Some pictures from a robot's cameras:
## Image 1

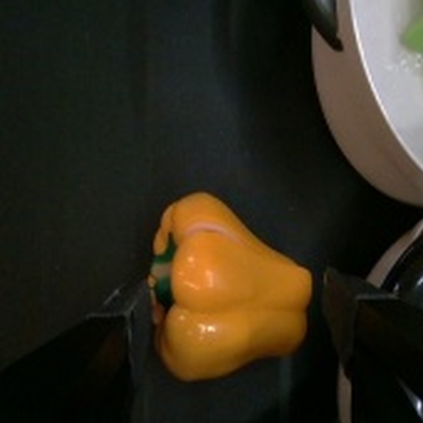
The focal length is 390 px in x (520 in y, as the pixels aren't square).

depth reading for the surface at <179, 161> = 19 centimeters.
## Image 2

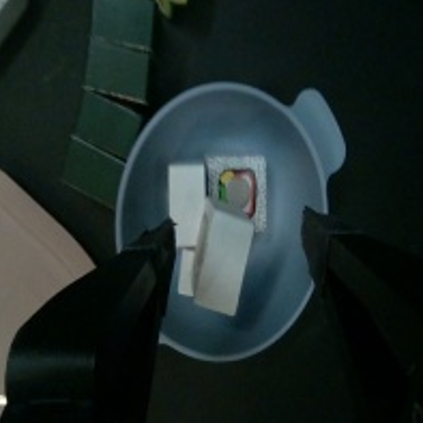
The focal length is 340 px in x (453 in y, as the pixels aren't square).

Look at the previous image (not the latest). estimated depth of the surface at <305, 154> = 19 centimeters.
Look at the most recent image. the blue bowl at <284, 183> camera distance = 23 centimeters.
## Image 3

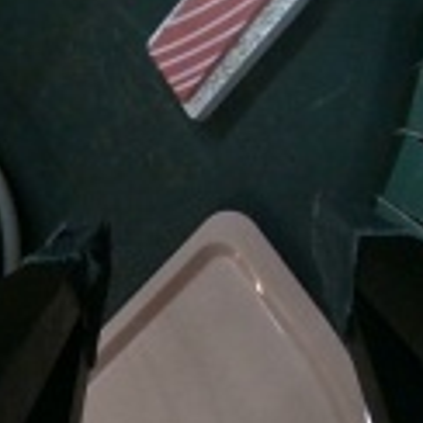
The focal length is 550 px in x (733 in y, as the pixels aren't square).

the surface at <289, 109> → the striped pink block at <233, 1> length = 5 centimeters.
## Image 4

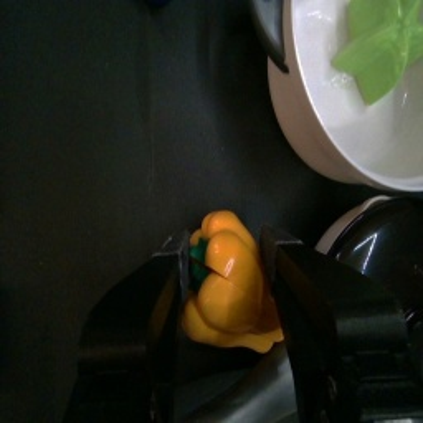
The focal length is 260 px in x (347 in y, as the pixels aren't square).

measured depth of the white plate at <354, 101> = 16 centimeters.
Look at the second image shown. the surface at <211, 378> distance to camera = 25 centimeters.
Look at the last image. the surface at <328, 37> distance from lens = 16 centimeters.
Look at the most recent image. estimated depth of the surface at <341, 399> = 7 centimeters.
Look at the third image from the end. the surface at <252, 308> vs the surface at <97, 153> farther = The surface at <252, 308>.
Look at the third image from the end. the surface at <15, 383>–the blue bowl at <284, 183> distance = 18 centimeters.
